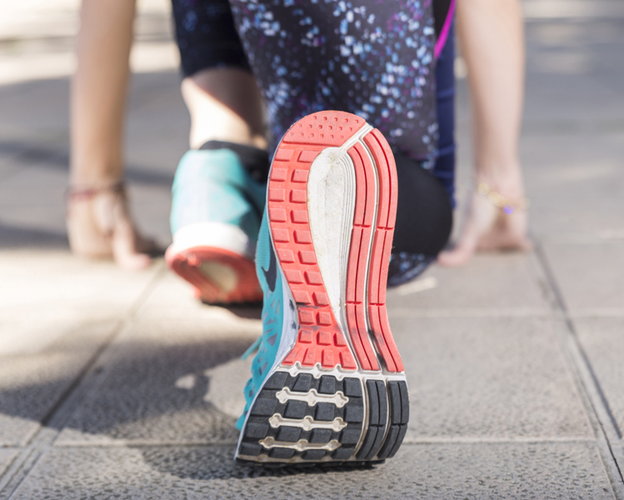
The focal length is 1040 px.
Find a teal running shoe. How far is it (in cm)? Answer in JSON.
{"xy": [326, 303], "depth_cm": 63.1}
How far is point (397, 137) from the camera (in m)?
0.755
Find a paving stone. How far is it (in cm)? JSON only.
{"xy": [324, 484], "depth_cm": 64.8}
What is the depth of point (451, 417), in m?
0.725
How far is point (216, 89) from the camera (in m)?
0.888
